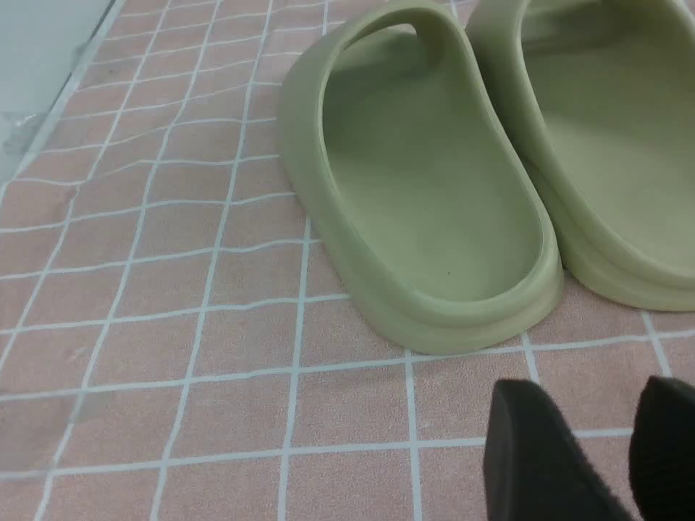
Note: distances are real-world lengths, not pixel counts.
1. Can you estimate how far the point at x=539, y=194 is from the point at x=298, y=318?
About 11.9cm.
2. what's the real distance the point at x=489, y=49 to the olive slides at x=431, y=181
About 7.2cm.
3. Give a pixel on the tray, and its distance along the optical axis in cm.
Tray not found.
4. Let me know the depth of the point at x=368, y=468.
About 24.0cm.
